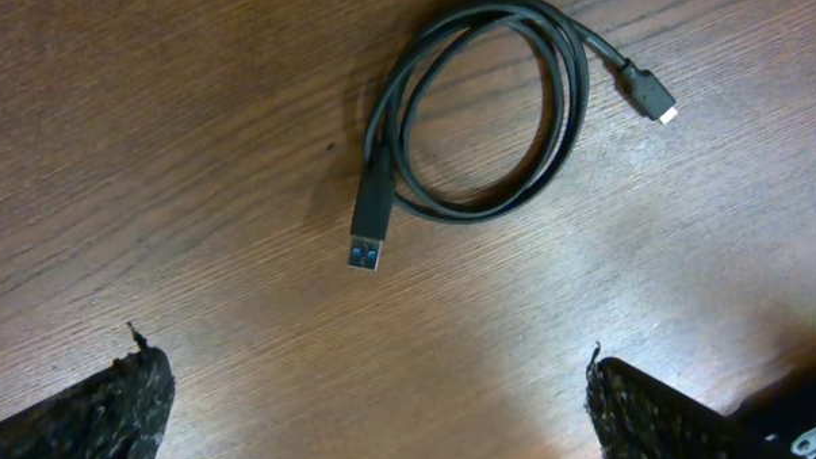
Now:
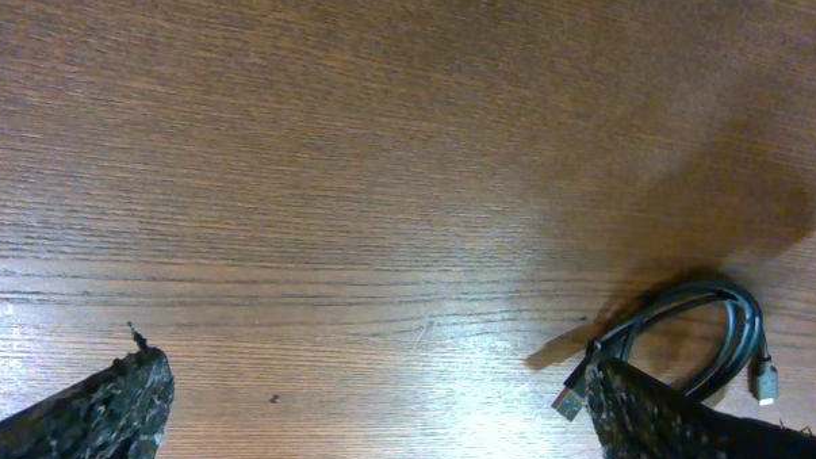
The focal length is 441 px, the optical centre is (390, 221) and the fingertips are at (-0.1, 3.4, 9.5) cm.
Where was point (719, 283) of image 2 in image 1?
[476, 4]
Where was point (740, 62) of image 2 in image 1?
out of view
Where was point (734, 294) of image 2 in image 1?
[504, 8]
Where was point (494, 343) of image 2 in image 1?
[245, 228]
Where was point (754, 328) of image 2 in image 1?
[567, 36]
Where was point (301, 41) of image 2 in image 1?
out of view
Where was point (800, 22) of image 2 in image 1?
out of view
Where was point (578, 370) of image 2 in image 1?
[360, 207]
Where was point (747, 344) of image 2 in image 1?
[576, 60]
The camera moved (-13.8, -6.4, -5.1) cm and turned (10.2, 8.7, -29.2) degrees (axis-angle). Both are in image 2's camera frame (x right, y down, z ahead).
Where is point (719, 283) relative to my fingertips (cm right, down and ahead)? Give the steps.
Same point in image 1: (476, 4)
Lens distortion: small
With the camera's turn undone = (476, 4) rotated by (-10.2, -8.7, 29.2) degrees = (475, 143)
Parallax in x = 475 - 719 = -244 px
Pixels from centre = 475 - 390 = 85 px
Depth = (focal length × move right - pixels from centre × move ahead) / parallax = (441 × (-13.8) - 85 × (-5.1)) / (-244) = (-6085.8 - (-433.5)) / (-244) = -5652.3 / (-244) = 23.2 cm
Right of the camera ≈ 17.5 cm
Down from the camera ≈ 3.3 cm
Offset = (right, down, depth) - fingertips = (17.5, 3.3, 23.2) - (-0.1, 3.4, 9.5) = (17.6, -0.1, 13.7) cm
If I closed now, would that point be between the fingertips? no
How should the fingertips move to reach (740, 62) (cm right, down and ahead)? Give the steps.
Same point in image 1: out of view, so can't triangulate
Estimated depth ≈ 18.7 cm
Right of the camera ≈ 15.1 cm
Down from the camera ≈ -6.8 cm
Offset = (right, down, depth) - fingertips = (15.1, -6.8, 18.7) - (-0.1, 3.4, 9.5) = (15.2, -10.2, 9.2) cm
If I closed now, would that point be between the fingertips? no
